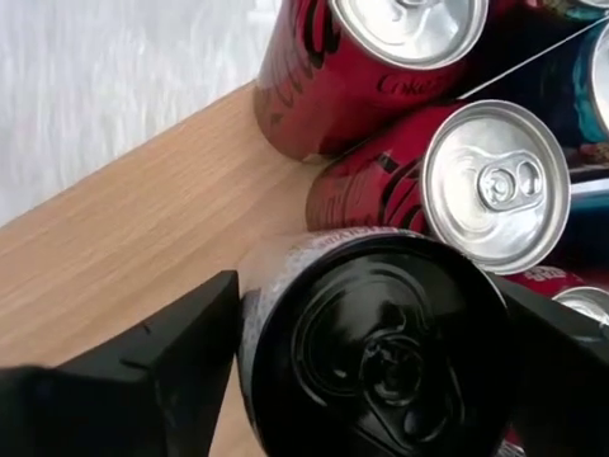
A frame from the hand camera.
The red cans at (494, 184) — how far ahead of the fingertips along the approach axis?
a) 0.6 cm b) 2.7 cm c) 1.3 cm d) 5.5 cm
b)
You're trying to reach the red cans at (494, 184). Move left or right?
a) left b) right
b)
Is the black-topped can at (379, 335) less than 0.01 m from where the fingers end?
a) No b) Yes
a)
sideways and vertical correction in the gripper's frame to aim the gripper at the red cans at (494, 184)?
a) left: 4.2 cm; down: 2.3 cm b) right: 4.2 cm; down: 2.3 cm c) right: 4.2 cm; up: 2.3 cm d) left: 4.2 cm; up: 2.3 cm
c)
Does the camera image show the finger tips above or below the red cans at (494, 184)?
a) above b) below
b)
